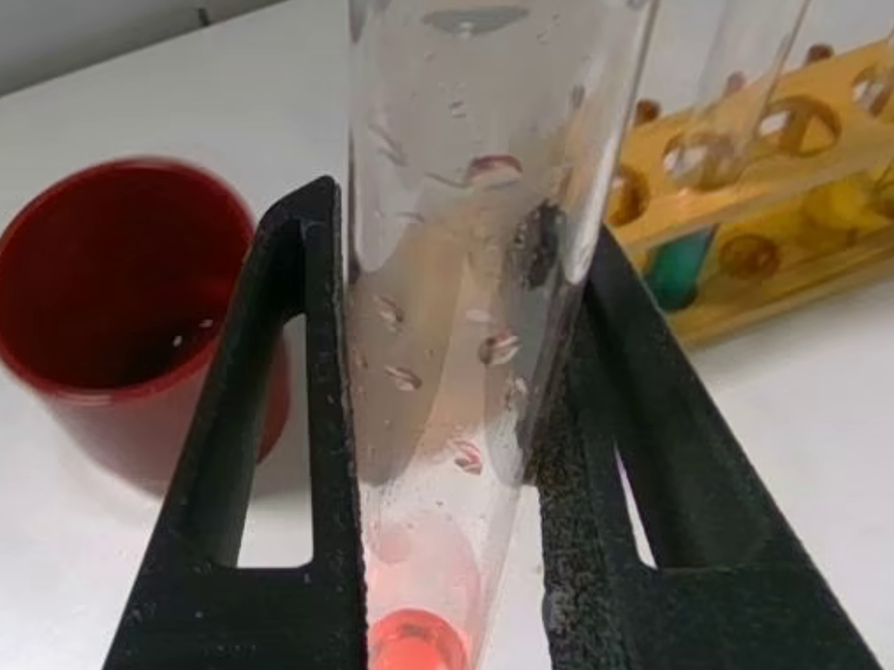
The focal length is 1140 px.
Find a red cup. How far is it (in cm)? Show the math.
Location: (117, 259)
Edge pixels: (61, 425), (151, 158)
Span in pixels = sqrt((151 - 61)^2 + (425 - 158)^2) = 282 px
Real span ≈ 8.4 cm
Distance = focal length * real span / span in pixels = 1140 * 8.4 / 282 = 34.0 cm
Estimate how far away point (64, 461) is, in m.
0.40
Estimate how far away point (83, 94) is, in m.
0.48
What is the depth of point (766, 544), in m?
0.08
